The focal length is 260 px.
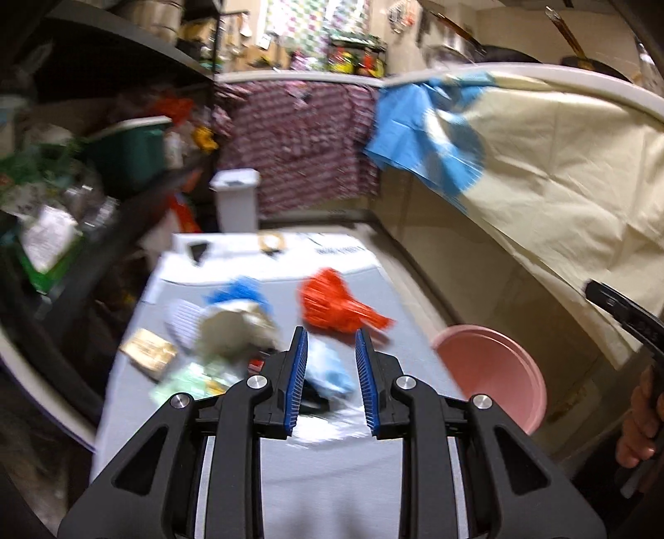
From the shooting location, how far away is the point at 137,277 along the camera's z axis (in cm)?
51.8

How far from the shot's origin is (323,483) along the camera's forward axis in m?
0.19

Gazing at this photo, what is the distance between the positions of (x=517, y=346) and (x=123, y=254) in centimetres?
89.1

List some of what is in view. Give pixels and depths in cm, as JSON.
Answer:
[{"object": "pink bucket", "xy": [494, 369], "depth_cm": 42.8}, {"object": "crumpled beige wrapper", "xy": [232, 327], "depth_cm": 28.6}, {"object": "green packet", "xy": [186, 381], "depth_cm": 25.1}, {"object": "light blue wad", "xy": [328, 369], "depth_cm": 26.1}, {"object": "brown packet", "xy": [147, 352], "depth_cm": 26.0}, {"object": "blue bag", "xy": [238, 290], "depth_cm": 35.5}]

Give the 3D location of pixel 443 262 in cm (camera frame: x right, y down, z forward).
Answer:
(36.9, -2.7, 80.0)

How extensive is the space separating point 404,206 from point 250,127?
2.567 ft

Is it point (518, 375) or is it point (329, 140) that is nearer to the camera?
point (518, 375)

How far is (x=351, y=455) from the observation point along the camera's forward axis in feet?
0.71

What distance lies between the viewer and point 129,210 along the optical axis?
1.138 feet

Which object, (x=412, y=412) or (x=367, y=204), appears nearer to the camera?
(x=412, y=412)

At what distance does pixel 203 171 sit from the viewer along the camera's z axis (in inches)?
40.01

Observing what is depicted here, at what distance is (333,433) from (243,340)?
0.16 m

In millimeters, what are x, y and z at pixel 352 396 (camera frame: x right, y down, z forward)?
(24, 152, 282)

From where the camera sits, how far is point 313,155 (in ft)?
3.78

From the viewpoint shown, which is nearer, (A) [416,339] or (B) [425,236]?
(A) [416,339]

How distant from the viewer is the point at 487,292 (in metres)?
0.60

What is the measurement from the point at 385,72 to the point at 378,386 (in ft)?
6.06

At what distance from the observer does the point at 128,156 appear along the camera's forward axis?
36.9 cm
